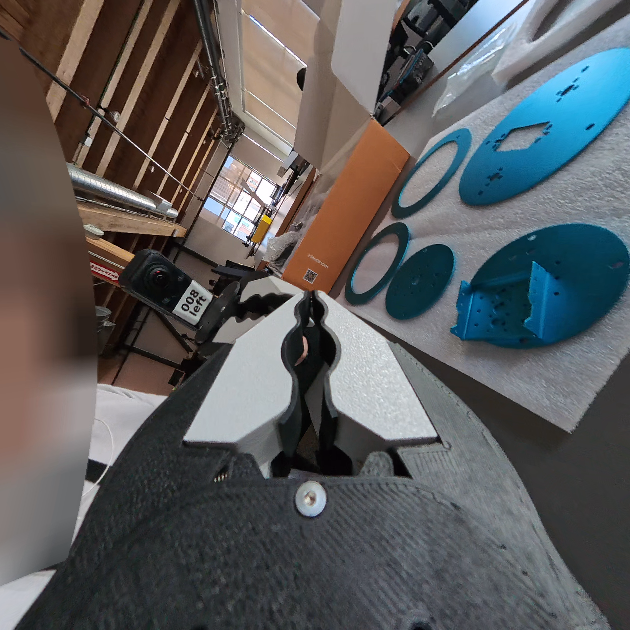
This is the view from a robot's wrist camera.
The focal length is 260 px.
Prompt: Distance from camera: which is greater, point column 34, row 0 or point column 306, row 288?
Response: point column 34, row 0

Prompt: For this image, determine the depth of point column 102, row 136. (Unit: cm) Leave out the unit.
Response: 374.9

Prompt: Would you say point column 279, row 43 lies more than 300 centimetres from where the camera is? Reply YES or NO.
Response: YES

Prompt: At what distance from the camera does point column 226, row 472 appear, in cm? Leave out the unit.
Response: 5.8

